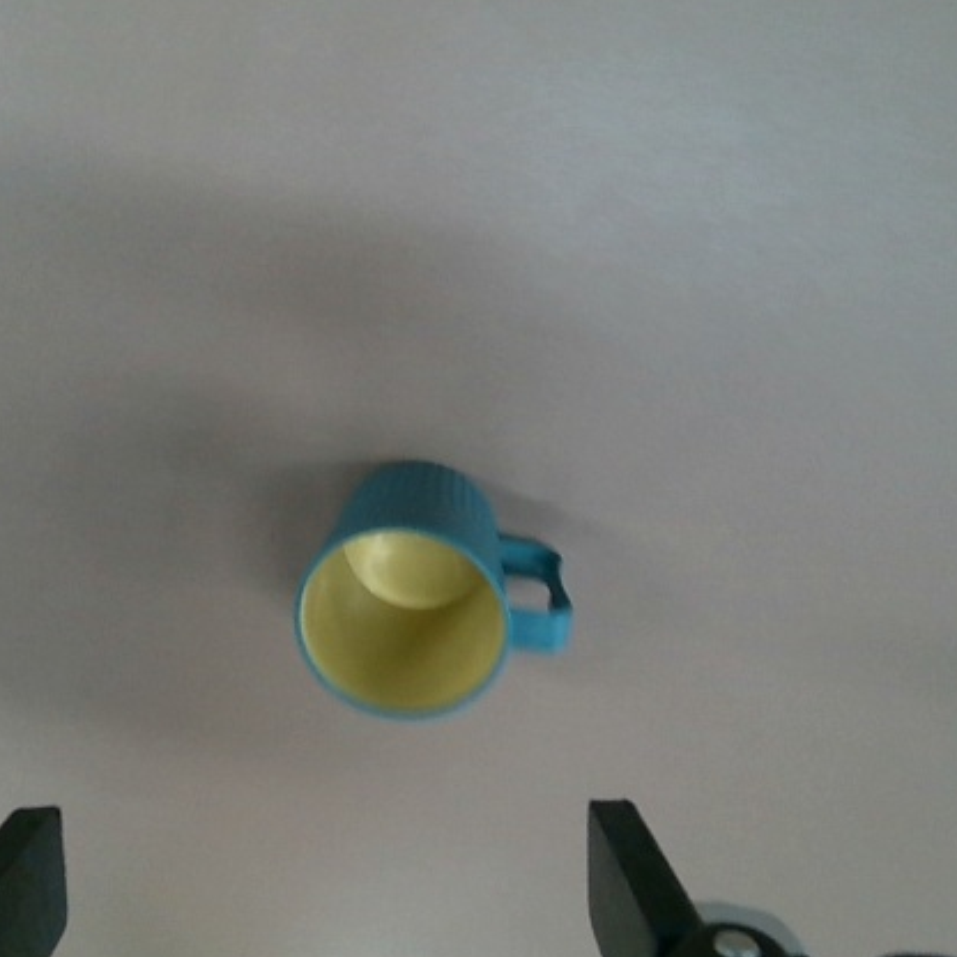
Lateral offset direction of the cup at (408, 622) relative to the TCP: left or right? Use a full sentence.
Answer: With the gripper as reference, the cup at (408, 622) sits to the right.
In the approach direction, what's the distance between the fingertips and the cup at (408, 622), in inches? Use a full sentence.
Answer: Along the tool axis, the cup at (408, 622) sits beyond the tool tip by 10.1 in.
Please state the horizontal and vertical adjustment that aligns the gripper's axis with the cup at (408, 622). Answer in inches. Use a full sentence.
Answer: Aligning the claw with the cup at (408, 622) in the end effector's frame takes 0.9 in right and 1.2 in down.
